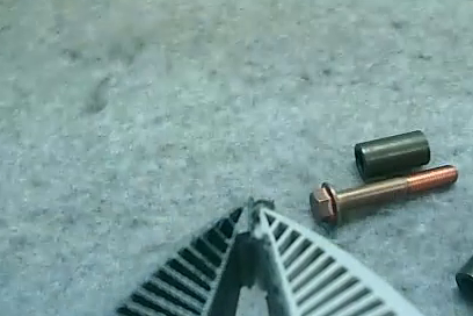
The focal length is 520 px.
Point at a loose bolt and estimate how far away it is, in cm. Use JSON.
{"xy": [380, 191], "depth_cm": 25.0}
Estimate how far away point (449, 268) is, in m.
0.237
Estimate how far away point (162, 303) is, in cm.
9.6
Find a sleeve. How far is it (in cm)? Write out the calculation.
Location: (392, 153)
Edges: (356, 164), (429, 148)
Size in pixels = √((429 − 356)² + (164 − 148)²) = 75 px
Physical size ≈ 3.7 cm
Distance from the camera = focal length × physical size ÷ size in pixels = 520 × 3.7 ÷ 75 = 25.7 cm
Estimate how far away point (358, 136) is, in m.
0.280
